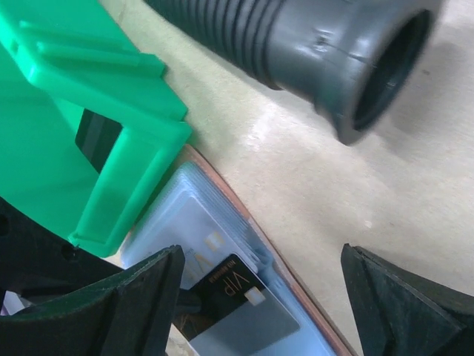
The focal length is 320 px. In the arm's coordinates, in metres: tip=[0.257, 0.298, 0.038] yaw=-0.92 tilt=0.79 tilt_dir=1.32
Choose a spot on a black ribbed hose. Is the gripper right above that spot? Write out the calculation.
Black ribbed hose: at (329, 50)
Going straight down, the gripper lands at: (290, 223)
Gap right in the picture: about 0.038 m
Gap up in the picture: about 0.075 m
Picture right, in the arm's axes = (cos(yaw), sin(yaw)) = (cos(-0.92), sin(-0.92)) = (0.606, -0.796)
Picture up, in the arm's axes = (-sin(yaw), cos(yaw)) = (0.796, 0.606)
Move = gap right * picture right + gap up * picture up = 0.038 * (0.606, -0.796) + 0.075 * (0.796, 0.606) = (0.083, 0.015) m
Target = tip + move = (0.257, 0.298) + (0.083, 0.015) = (0.340, 0.313) m
Distance to move = sqrt(0.083^2 + 0.015^2) = 0.084 m
Lined up (within 0.02 m)? 0.084 >= 0.02, so no
